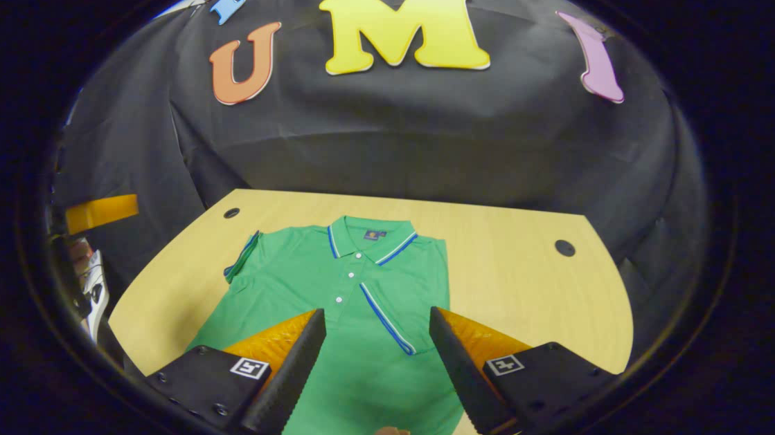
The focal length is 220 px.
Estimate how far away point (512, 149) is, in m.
0.39
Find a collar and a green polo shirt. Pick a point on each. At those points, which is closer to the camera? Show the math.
Collar: at (391, 243), depth ~ 40.6 cm
Green polo shirt: at (358, 267), depth ~ 36.3 cm
Comparison: 36.3 < 40.6
Closer to the camera: green polo shirt
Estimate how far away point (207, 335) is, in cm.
23.2
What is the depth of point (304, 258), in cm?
38.6
